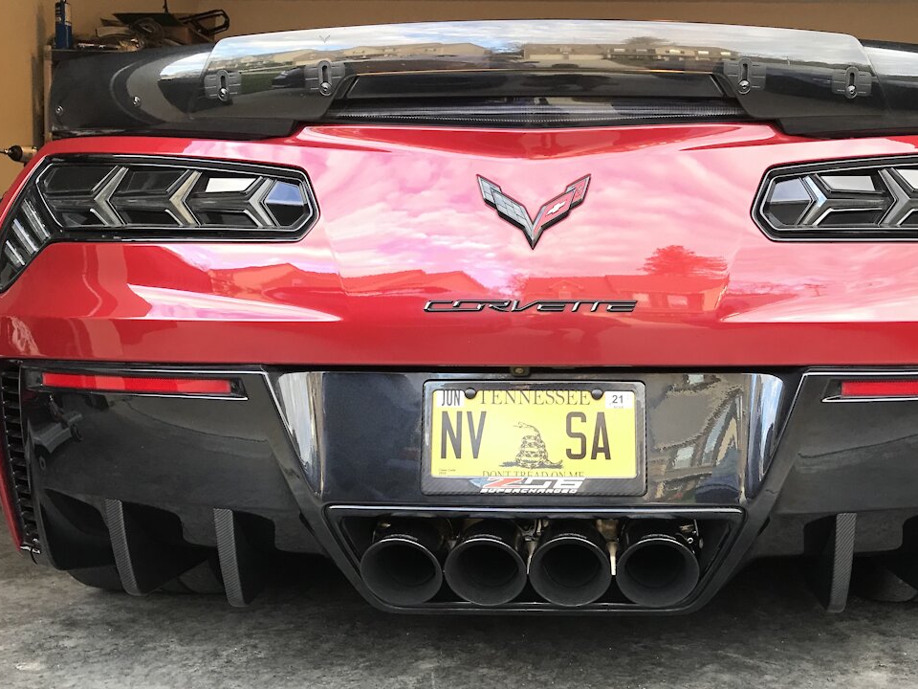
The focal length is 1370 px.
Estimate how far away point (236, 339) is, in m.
2.063
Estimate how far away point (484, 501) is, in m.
2.059
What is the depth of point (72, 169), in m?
2.224
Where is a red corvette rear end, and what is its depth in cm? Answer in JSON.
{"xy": [550, 322], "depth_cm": 201.5}
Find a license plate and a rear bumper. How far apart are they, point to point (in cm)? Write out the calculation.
License plate: at (533, 439), depth ≈ 205.1 cm
Rear bumper: at (693, 472), depth ≈ 206.2 cm
Gap across the image ≈ 24.7 cm
Depth gap = 206.2 − 205.1 = 1.1 cm
Distance = √(gap across the image² + depth gap²) = √(24.7² + 1.1²) = 24.7 cm
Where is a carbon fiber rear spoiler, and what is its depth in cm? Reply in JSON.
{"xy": [550, 71], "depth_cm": 213.2}
